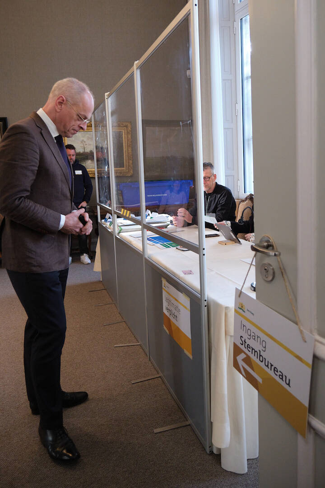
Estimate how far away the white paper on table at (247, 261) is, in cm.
243.0
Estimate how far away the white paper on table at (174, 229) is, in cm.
214.5
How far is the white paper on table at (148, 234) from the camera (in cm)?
337.5
